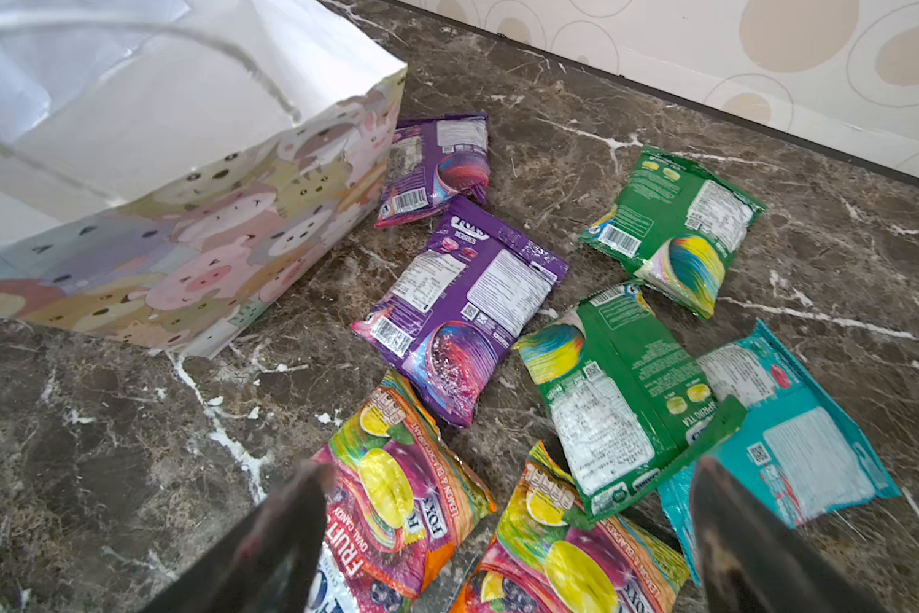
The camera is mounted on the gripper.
[request] If a tool sweeps the fruit-print packet at pixel [441, 148] leftward in the camera image, does the fruit-print packet at pixel [441, 148] get closer to the green packet at pixel [678, 220]?
[reply] no
[request] Ranked by vertical place in the image, with rank 1 nearest the top edge, which of the teal packet at pixel [800, 456] or the green packet at pixel [678, 220] has the higher-numbered rank?
[reply] the teal packet
[request] Sorting detections by x descending, would the teal packet at pixel [800, 456] come after or before an object sitting exactly at the image centre?
[reply] before
[request] Which way would a fan aimed from the green packet at pixel [678, 220] at the fruit-print packet at pixel [441, 148] push the air, left or right as seen by the camera?
[reply] left
[request] In a depth visualization where nearer surfaces are drawn brighter, which would appear darker, the fruit-print packet at pixel [441, 148] or the teal packet at pixel [800, 456]?
[reply] the fruit-print packet
